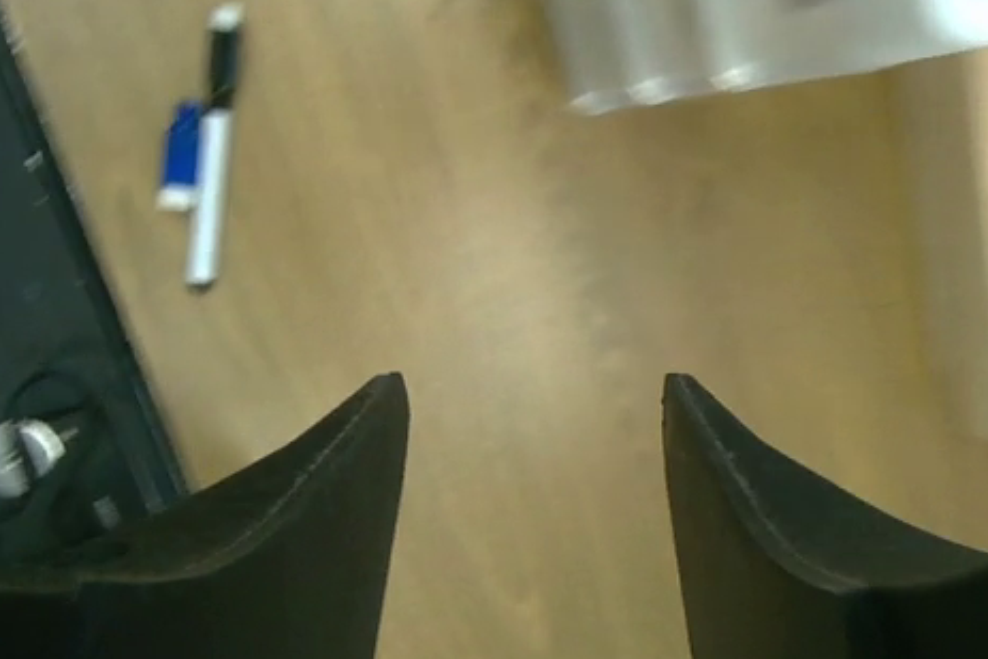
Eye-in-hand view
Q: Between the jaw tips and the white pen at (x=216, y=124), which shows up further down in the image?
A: The jaw tips
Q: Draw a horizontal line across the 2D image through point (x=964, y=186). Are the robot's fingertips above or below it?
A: Below
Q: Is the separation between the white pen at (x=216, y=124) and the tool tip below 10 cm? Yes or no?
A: No
